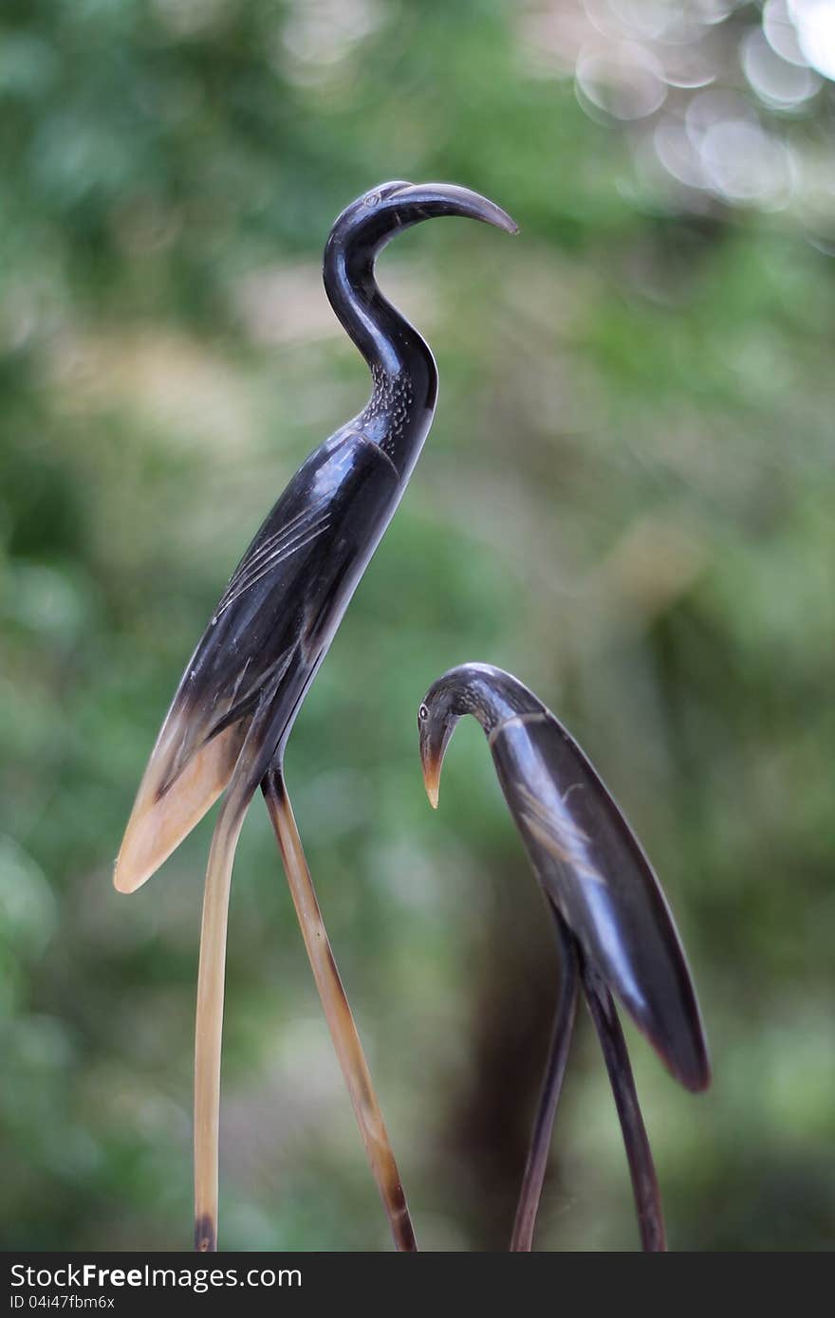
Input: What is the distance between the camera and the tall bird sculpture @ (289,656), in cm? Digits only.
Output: 37.8
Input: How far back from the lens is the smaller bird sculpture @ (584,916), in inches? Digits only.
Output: 13.8
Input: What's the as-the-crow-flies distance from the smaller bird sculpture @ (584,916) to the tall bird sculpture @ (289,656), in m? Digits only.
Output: 0.079
